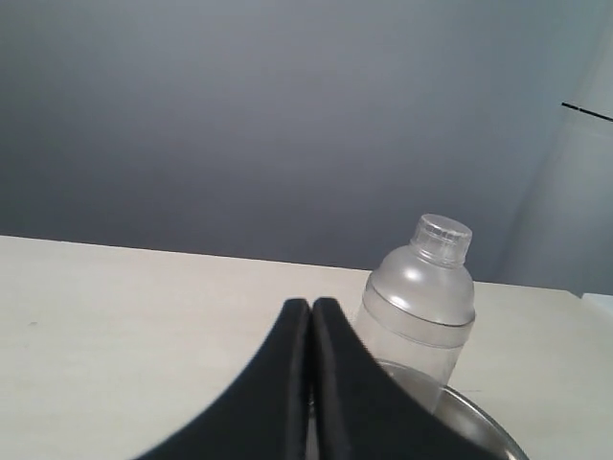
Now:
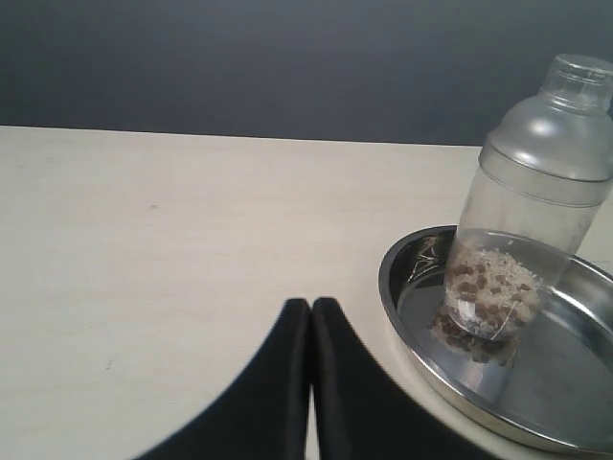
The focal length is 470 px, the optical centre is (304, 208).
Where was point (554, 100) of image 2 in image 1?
[421, 252]
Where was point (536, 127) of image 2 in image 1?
[408, 274]
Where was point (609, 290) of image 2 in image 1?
[478, 423]
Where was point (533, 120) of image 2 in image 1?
[406, 267]
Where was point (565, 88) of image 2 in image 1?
[429, 243]
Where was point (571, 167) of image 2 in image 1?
[436, 312]
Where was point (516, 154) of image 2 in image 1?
[392, 297]
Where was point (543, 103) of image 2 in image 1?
[413, 254]
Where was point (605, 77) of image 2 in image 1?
[459, 238]
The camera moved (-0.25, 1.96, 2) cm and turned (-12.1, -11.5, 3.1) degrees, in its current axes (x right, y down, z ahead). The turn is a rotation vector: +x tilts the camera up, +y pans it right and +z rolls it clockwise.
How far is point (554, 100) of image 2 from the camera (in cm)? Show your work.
Same point in image 1: (421, 252)
Lens distortion: small
With the camera's turn undone = (421, 252) rotated by (12.1, 11.5, -3.1) degrees = (529, 142)
Shift in y = 142 - 100 = 42 px
Pixels from centre = 142 - 208 = -66 px
Depth = (focal length * move down - pixels from centre * move ahead) / shift = (470 * 1.96 - (-66) * 2) / 42 = (921.2 - (-132)) / 42 = 1053.2 / 42 = 25.1 cm
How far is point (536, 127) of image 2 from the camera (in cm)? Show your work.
Same point in image 1: (408, 274)
Lens distortion: small
With the camera's turn undone = (408, 274) rotated by (12.1, 11.5, -3.1) degrees = (513, 166)
Shift in y = 166 - 127 = 39 px
Pixels from centre = 166 - 208 = -42 px
Depth = (focal length * move down - pixels from centre * move ahead) / shift = (470 * 1.96 - (-42) * 2) / 39 = (921.2 - (-84)) / 39 = 1005.2 / 39 = 25.8 cm
